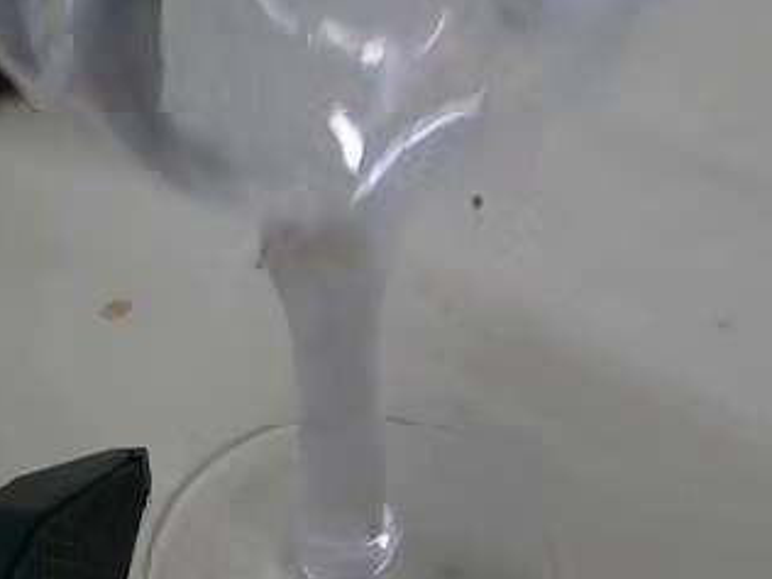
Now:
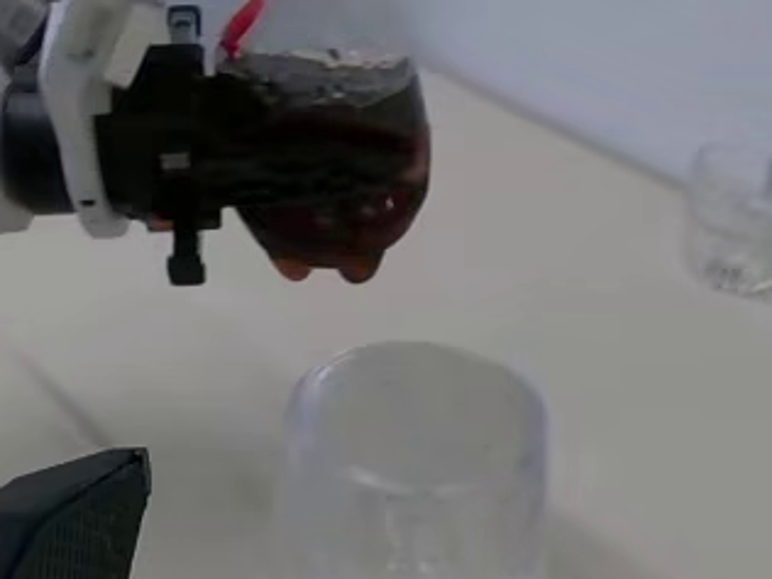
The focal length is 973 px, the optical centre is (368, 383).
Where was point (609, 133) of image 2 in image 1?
out of view
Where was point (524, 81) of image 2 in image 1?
out of view
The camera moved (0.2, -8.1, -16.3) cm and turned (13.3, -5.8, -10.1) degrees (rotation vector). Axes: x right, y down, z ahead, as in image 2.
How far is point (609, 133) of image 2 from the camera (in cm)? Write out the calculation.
Match in image 1: out of view, so can't triangulate
Depth ≈ 77.7 cm
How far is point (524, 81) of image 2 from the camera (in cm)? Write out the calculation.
Match in image 1: out of view, so can't triangulate
Depth ≈ 82.1 cm
